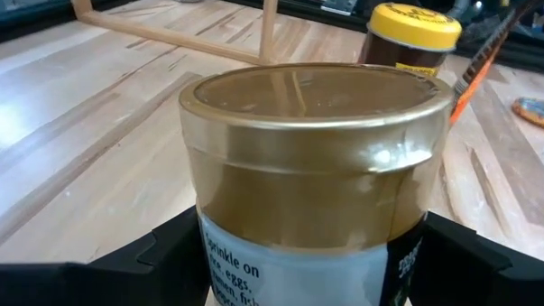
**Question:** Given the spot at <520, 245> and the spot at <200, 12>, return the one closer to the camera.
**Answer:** The spot at <520, 245>

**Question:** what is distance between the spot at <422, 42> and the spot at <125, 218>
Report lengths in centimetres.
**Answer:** ~19.6 cm

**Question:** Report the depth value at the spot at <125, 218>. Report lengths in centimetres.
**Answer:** ~17.1 cm

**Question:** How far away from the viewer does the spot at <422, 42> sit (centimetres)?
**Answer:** ~15.9 cm

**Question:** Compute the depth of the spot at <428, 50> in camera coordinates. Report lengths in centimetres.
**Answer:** ~16.0 cm

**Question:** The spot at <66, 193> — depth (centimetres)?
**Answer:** ~17.8 cm

